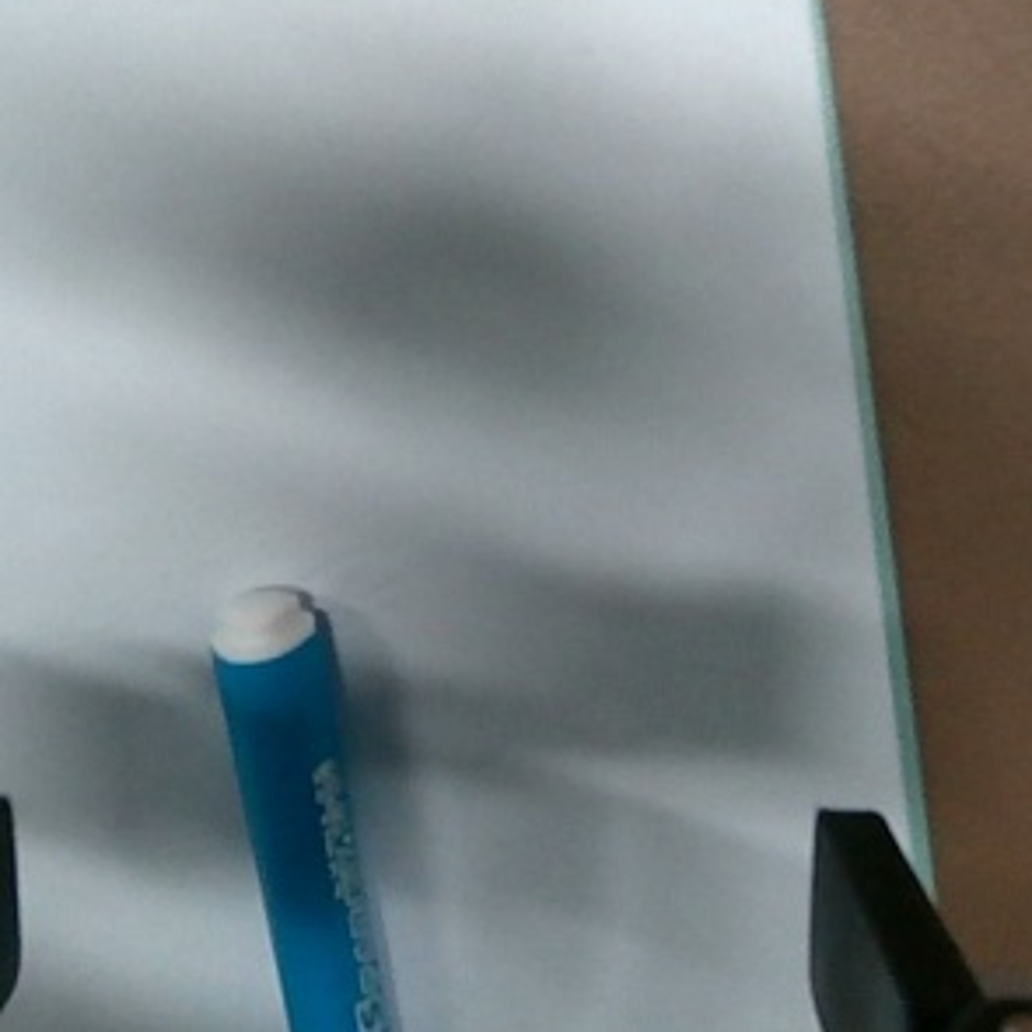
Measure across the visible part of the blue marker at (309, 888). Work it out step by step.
True span ≈ 1.4 cm
Edge pixels: (265, 897), (361, 878)
Apparent span = √((361 − 265)² + (897 − 878)²) = 98 px
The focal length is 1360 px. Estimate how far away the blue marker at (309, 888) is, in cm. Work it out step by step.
Depth = focal length × true span / apparent span = 1360 × 1.4 / 98 = 19.4 cm
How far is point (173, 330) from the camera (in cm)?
19.4
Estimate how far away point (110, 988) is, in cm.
21.7
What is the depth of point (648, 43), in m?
0.185
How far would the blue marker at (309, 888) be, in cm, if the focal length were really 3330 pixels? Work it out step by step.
Depth = focal length × true span / apparent span = 3330 × 1.4 / 98 = 47.6 cm
